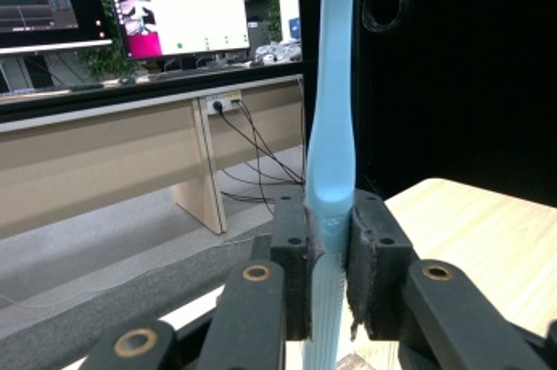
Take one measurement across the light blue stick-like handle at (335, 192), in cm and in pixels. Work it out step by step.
Real size: about 1.2 cm
Opposite edges: (306, 192), (353, 193)
Apparent size = sqrt((353 - 306)^2 + (193 - 192)^2) = 47 px
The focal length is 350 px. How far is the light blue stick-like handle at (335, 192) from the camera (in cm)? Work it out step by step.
Distance from the camera = focal length * real size / apparent size = 350 * 1.2 / 47 = 8.9 cm
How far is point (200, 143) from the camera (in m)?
1.524
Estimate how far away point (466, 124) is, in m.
1.090
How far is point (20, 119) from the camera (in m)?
0.746
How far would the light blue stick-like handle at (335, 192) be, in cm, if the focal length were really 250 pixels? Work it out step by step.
Distance from the camera = focal length * real size / apparent size = 250 * 1.2 / 47 = 6.4 cm
